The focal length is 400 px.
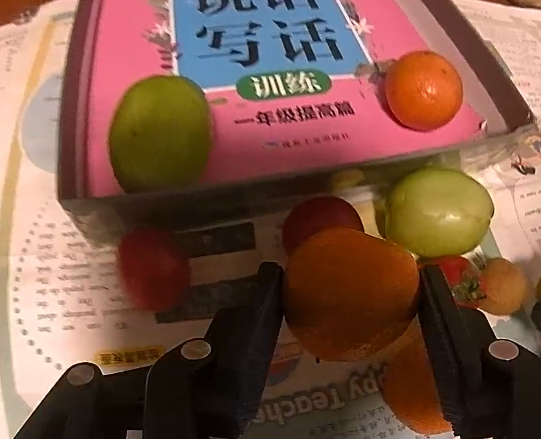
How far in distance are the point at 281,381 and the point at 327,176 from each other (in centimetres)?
8.2

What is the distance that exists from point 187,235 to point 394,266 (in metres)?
0.095

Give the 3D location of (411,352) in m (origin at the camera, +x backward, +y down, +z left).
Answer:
(-0.131, 0.049, -0.048)

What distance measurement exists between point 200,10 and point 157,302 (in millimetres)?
178

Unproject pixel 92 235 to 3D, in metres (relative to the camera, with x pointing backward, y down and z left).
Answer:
(-0.151, 0.008, 0.073)

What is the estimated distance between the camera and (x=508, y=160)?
210mm

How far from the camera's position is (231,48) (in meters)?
0.210

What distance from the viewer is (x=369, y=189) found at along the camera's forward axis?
17.1 centimetres

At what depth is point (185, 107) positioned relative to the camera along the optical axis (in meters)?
0.143

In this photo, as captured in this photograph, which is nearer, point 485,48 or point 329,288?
point 329,288

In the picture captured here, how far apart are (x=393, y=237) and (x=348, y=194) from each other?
0.089ft

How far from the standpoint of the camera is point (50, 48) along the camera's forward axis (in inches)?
8.32

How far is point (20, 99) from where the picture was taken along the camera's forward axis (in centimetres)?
19.2

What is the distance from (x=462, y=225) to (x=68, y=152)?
0.531ft

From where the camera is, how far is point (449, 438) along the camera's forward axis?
0.457 feet

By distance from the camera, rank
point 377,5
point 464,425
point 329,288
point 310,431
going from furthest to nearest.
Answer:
point 377,5 → point 310,431 → point 329,288 → point 464,425

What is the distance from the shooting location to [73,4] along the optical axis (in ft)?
0.760

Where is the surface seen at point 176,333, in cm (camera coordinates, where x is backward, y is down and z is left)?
(-15.3, 4.6, 3.9)

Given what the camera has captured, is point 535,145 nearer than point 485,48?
No

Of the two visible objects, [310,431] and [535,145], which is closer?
[310,431]

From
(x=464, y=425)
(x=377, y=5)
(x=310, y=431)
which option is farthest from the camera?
(x=377, y=5)

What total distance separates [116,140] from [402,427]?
15.7cm

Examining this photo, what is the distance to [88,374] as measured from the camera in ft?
0.264
